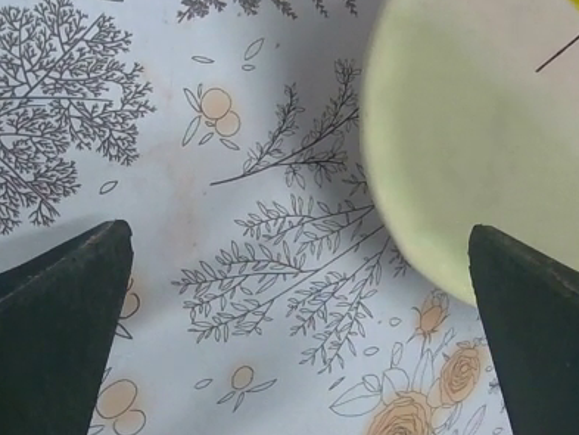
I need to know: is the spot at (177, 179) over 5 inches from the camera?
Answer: yes
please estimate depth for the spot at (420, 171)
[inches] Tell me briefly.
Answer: 7.1 inches from the camera.
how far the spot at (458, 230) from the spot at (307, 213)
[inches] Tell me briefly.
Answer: Estimated: 2.1 inches.
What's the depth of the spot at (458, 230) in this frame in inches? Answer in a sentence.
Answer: It's 7.8 inches away.
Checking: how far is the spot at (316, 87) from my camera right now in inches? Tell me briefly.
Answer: Roughly 7.7 inches.
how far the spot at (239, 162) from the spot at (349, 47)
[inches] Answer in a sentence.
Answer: They're about 2.3 inches apart.
